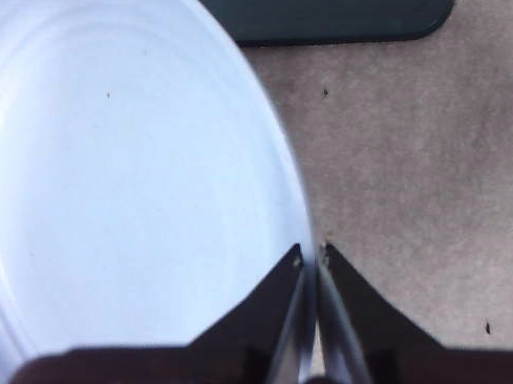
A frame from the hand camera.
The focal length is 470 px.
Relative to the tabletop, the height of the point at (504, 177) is 0 mm.
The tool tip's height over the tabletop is 160 mm.
